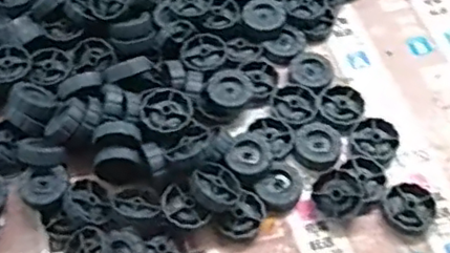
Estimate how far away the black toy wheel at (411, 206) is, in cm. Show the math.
Opposite edges: (380, 209), (436, 209)
Actual span ≈ 4.3 cm
Span in pixels = 436 − 380 = 56 px
Focal length ≈ 620 px
Depth = focal length × actual span / span in pixels = 620 × 4.3 / 56 = 47.6 cm
